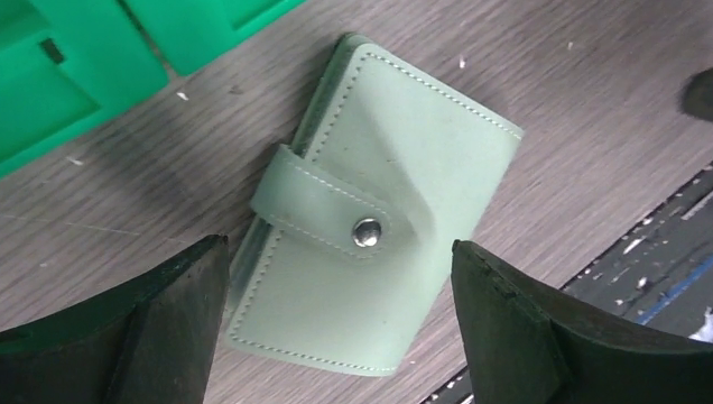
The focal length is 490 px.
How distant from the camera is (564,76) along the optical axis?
0.19 meters

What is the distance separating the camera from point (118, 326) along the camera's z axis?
0.08 metres

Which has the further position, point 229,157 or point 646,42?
point 646,42

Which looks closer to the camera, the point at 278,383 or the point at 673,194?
the point at 278,383

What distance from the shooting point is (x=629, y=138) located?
0.715ft

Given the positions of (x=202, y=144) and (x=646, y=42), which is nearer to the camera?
(x=202, y=144)

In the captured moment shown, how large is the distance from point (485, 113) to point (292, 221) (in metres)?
0.07

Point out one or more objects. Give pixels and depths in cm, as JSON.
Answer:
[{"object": "card holder", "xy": [380, 214], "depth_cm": 15.4}, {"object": "green bin", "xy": [129, 18], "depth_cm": 8.3}, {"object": "table", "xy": [600, 63], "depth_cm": 19.5}]

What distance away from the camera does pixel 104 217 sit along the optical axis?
0.462 ft

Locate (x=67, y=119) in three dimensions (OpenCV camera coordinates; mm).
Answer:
(-60, -17, 98)

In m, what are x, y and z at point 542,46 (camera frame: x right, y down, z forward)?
(0.070, -0.058, 0.181)

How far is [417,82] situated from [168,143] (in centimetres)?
7.6

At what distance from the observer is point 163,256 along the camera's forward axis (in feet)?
0.50

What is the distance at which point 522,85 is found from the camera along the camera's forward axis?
0.604ft

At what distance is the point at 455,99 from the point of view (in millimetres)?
154

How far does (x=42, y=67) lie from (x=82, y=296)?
0.09 m

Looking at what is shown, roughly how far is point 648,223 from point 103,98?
251 mm

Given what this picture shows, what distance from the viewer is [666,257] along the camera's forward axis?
0.26m
